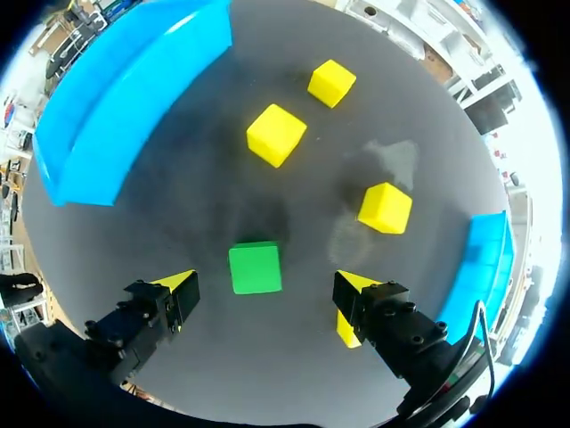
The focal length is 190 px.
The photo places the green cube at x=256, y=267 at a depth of 11 centimeters.
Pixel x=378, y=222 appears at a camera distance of 12 centimeters.
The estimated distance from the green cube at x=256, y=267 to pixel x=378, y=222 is 9 centimeters.
